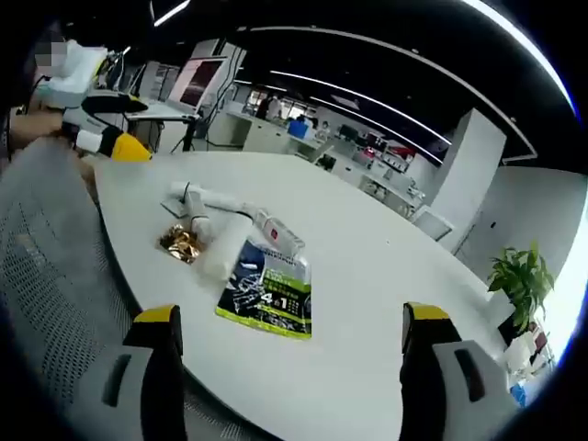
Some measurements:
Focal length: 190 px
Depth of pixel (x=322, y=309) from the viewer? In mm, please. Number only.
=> 252
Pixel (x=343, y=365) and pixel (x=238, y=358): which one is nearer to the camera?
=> pixel (x=238, y=358)
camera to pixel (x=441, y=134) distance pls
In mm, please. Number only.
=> 3000
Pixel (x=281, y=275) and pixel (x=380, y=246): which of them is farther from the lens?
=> pixel (x=380, y=246)
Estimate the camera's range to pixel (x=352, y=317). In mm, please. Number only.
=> 254
